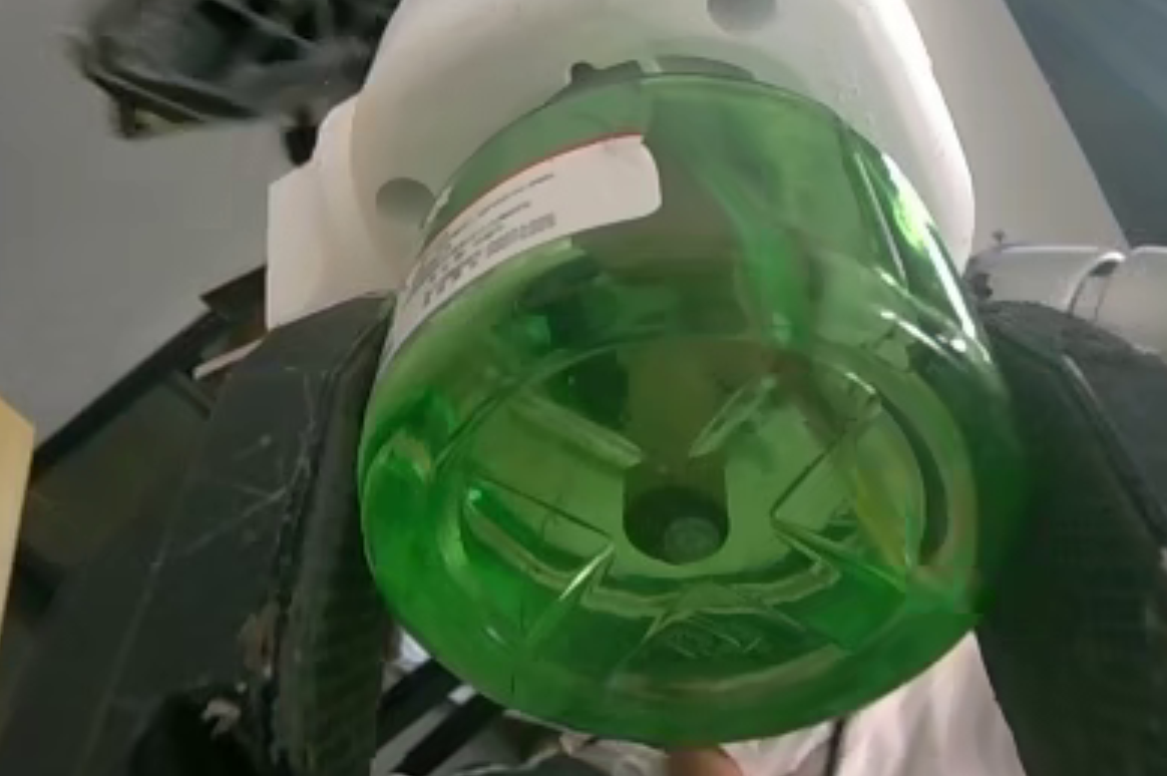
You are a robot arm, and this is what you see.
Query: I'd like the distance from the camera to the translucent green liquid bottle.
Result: 7.6 cm
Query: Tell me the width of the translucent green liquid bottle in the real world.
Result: 4.2 cm
